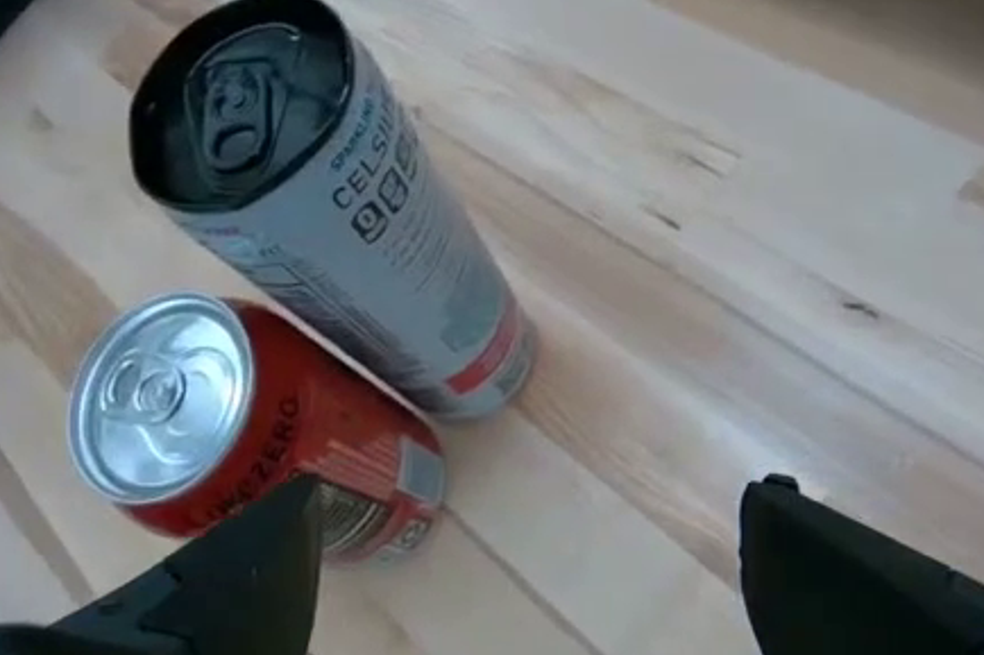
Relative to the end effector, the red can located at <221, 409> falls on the left.
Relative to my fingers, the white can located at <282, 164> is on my left.
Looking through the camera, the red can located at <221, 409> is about 6.7 inches away.
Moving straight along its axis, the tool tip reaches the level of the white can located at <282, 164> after 2.4 inches.
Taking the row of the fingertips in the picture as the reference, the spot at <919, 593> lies below it.
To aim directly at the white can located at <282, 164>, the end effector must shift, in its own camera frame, up.
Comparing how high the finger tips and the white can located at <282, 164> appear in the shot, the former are lower.
